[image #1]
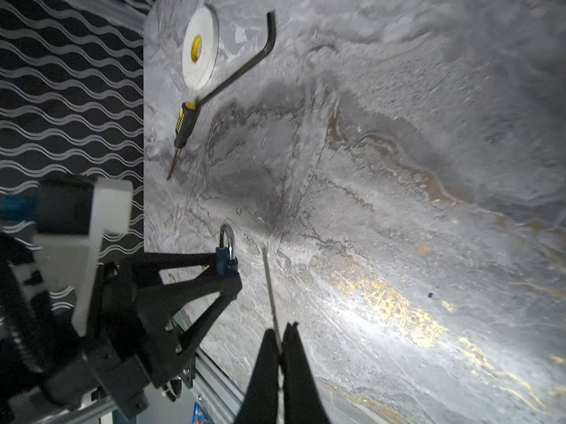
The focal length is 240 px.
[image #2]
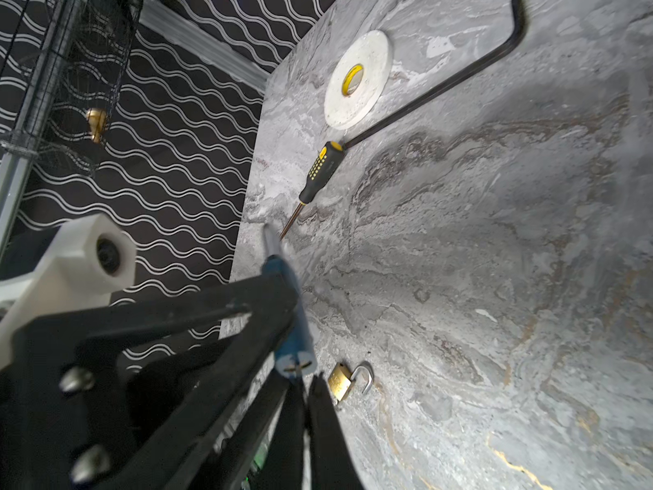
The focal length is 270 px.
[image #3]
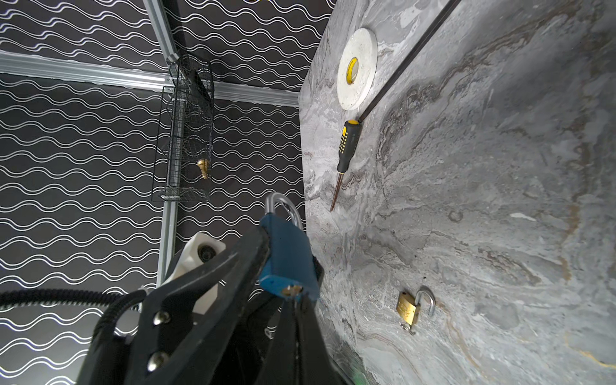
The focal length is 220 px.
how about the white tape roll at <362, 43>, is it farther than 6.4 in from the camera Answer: yes
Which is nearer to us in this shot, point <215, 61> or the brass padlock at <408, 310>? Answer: brass padlock at <408, 310>
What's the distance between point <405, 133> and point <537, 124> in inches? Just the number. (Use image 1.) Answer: 2.8
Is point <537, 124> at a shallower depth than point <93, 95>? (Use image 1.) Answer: yes
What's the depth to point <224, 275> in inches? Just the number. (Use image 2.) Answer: 25.9
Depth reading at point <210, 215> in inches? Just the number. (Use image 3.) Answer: 25.4
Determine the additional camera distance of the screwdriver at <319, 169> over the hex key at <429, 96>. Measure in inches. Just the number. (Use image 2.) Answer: 3.5
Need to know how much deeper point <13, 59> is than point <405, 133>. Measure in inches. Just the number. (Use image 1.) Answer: 13.3
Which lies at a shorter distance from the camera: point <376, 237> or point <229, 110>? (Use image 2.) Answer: point <376, 237>
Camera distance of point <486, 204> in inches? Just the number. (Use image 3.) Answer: 7.2
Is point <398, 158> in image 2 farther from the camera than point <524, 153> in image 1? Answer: yes
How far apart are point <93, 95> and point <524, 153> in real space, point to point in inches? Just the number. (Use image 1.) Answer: 33.7
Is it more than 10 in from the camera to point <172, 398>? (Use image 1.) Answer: yes
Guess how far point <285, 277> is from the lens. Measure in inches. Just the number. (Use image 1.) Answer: 11.1
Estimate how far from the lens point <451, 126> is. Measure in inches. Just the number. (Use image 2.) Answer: 10.0
